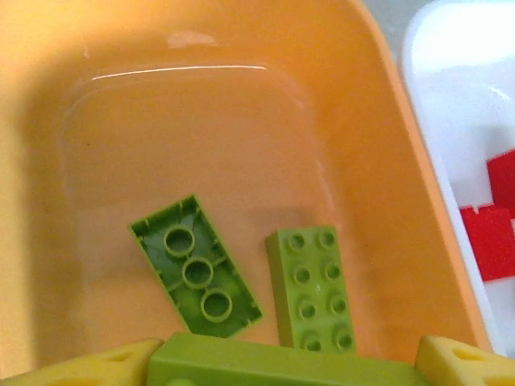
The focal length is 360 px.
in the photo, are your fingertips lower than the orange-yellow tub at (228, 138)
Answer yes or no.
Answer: Yes.
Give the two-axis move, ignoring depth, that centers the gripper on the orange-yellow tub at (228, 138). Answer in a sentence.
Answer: To center the orange-yellow tub at (228, 138) on the tool axis, the gripper moves 3.2 cm to the left and 2.8 cm up.
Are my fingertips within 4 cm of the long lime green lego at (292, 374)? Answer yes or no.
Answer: Yes.
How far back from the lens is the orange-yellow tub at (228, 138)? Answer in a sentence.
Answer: In camera coordinates, the orange-yellow tub at (228, 138) has a depth of 19.5 cm.
